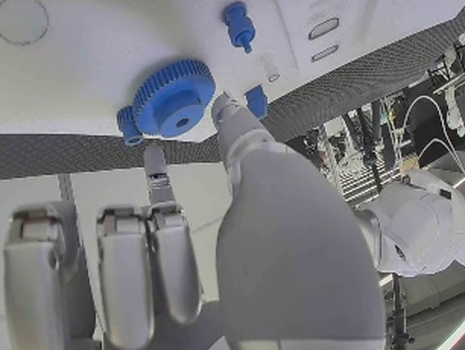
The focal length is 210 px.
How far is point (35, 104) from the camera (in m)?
0.098
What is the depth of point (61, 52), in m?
0.077
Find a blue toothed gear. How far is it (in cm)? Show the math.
Location: (173, 99)
Opposite edges: (134, 120), (211, 81)
Span in the image = √((211 - 134)² + (120 - 81)²) = 86 px
Real span ≈ 5.8 cm
Distance from the camera = focal length × real span / span in the image = 210 × 5.8 / 86 = 14.2 cm
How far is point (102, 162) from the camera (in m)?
0.251
